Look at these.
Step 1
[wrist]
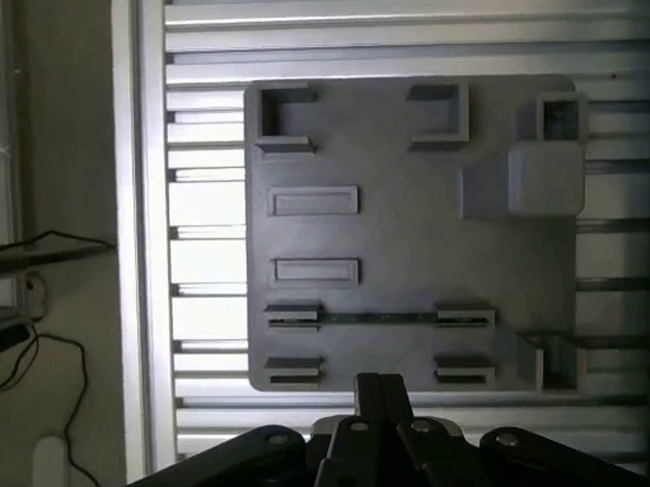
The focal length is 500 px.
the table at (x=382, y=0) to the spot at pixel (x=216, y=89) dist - 126 mm
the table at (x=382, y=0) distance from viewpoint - 330 mm
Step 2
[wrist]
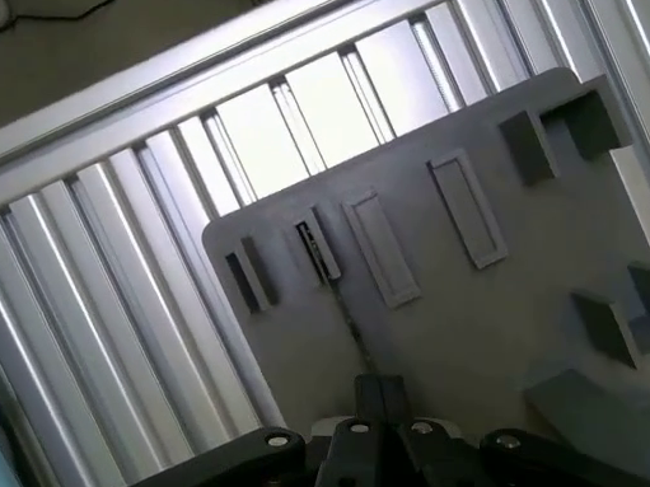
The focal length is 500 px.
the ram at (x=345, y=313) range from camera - 254 mm
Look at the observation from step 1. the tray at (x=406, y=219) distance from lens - 327 mm
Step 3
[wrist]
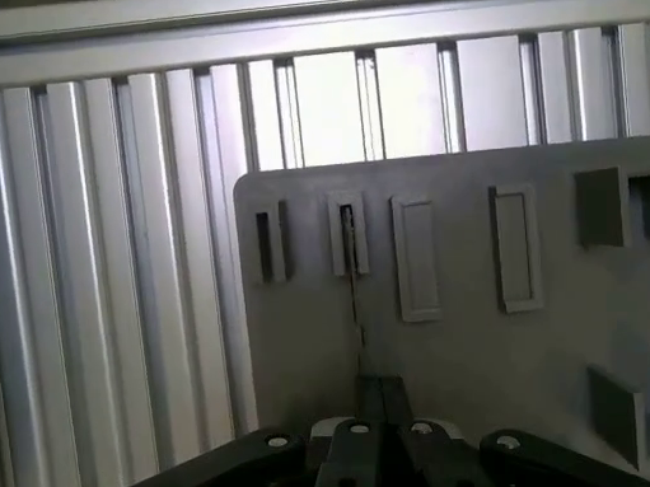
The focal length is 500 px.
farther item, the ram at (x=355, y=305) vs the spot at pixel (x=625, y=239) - the ram at (x=355, y=305)
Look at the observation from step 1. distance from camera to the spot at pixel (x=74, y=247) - 1188 mm
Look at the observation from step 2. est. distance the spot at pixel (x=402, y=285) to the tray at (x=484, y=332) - 50 mm
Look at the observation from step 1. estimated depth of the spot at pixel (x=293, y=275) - 327 mm
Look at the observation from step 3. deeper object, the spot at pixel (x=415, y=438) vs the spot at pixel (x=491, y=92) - the spot at pixel (x=491, y=92)
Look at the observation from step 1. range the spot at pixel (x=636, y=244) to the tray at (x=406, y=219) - 155 mm
